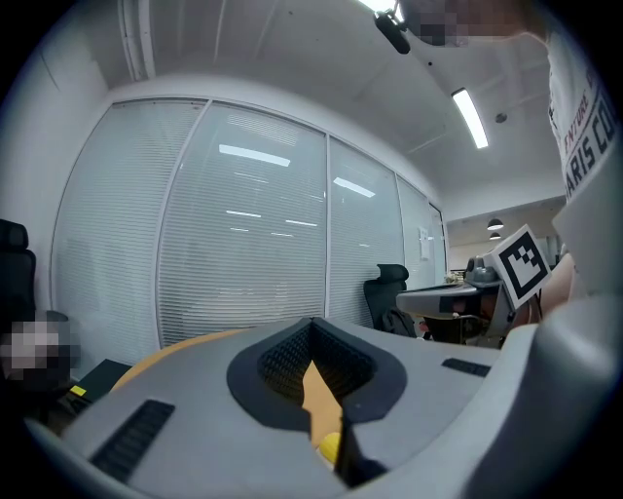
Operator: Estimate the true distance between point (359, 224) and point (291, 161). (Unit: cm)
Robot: I'd say 77.4 cm.
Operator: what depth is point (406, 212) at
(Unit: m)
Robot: Depth: 1.699 m.
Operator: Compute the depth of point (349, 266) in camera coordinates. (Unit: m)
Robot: Estimated at 1.146 m.
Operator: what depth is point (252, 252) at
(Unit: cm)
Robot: 84.6 cm or so.
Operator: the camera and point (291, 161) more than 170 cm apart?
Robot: no
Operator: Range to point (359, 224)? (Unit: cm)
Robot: It's about 125.3 cm away.
